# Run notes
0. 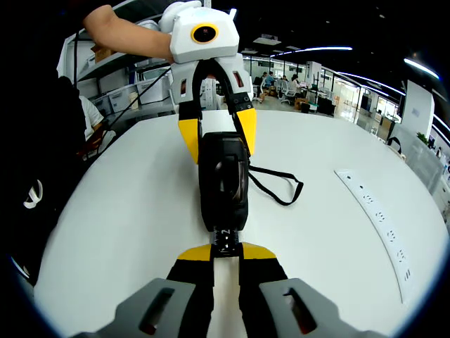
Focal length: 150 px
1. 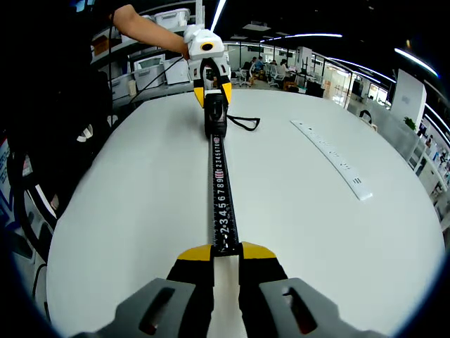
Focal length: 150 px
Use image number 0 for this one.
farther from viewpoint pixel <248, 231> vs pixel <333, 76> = pixel <333, 76>
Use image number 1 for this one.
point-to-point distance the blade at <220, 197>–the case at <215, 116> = 6.6 inches
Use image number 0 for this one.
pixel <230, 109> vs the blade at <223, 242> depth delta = 1.3 inches
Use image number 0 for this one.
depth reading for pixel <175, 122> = 18.5 inches
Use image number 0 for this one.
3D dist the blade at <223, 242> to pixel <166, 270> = 2.6 inches
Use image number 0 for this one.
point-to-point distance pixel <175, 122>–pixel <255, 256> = 19.3 inches
